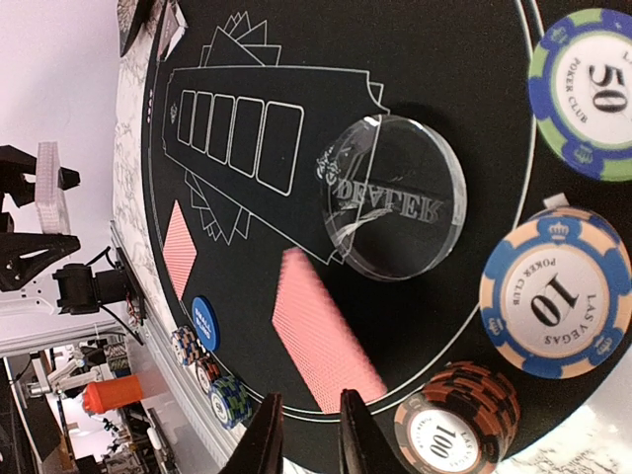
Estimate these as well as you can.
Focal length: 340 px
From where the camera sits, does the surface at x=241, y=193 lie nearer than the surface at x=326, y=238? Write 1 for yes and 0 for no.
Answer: 0
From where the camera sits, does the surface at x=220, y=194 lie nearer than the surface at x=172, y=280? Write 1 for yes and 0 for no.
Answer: 1
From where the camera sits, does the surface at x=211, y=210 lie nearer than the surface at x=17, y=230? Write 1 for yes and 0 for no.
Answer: 1
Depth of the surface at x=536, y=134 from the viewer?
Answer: 3.2 inches.
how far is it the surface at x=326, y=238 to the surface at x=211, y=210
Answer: Just about 4.8 inches.
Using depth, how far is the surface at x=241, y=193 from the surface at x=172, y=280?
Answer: That's roughly 7.5 inches.
